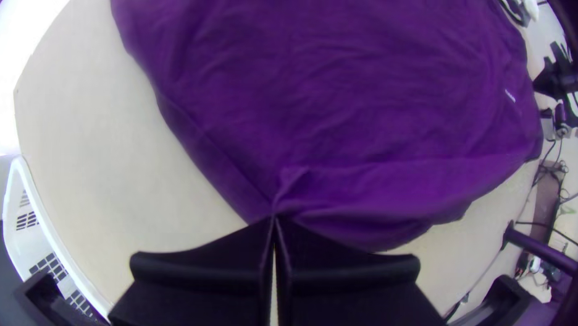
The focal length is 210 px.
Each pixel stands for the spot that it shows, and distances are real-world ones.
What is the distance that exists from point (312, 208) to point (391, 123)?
95 millimetres

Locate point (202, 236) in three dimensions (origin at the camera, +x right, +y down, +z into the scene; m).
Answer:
(-0.071, 0.061, 0.159)

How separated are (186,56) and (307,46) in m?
0.092

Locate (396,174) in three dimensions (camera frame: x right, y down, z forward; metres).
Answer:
(0.090, 0.009, 0.162)

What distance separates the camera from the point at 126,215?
0.148m

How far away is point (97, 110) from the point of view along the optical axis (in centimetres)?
13.3

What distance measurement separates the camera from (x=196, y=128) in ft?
0.457

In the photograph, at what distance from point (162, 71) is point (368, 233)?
205 mm

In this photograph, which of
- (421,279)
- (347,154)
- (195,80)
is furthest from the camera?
(421,279)

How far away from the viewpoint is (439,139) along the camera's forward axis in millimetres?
167

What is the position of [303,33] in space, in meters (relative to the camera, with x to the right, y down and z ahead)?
(0.013, -0.099, 0.142)

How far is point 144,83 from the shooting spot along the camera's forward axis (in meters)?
0.139

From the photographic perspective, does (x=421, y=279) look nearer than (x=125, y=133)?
No

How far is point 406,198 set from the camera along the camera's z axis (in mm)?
157

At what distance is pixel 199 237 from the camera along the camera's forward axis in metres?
0.159

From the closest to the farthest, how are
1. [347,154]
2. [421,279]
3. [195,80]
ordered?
[195,80] < [347,154] < [421,279]

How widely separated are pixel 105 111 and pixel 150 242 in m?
0.128

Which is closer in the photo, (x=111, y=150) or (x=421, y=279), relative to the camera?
(x=111, y=150)

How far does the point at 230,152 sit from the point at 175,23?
11.5 centimetres

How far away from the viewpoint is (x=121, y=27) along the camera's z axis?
0.383 feet

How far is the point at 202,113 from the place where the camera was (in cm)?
14.0

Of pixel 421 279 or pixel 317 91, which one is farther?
pixel 421 279

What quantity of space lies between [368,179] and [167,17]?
211 millimetres
